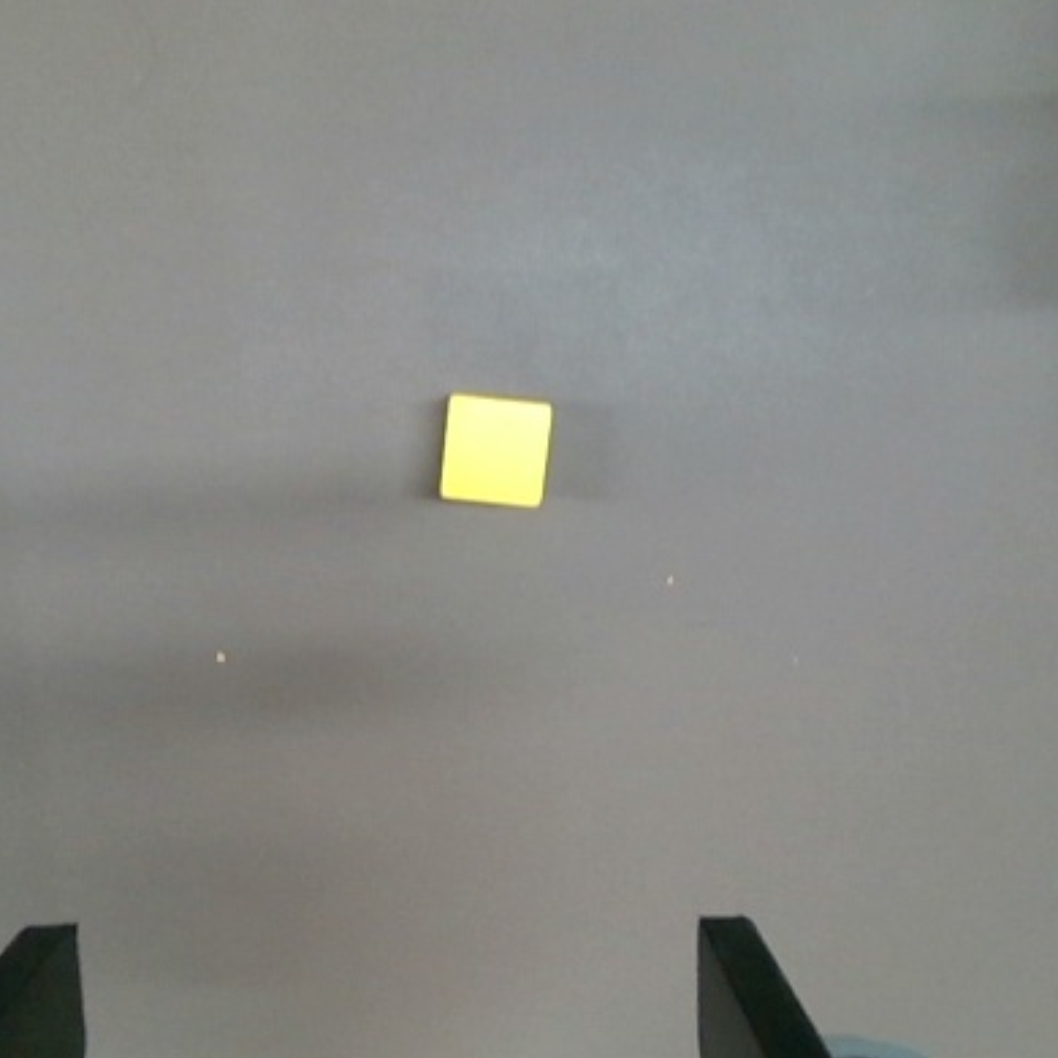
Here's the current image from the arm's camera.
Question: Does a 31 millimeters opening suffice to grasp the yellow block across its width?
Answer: no

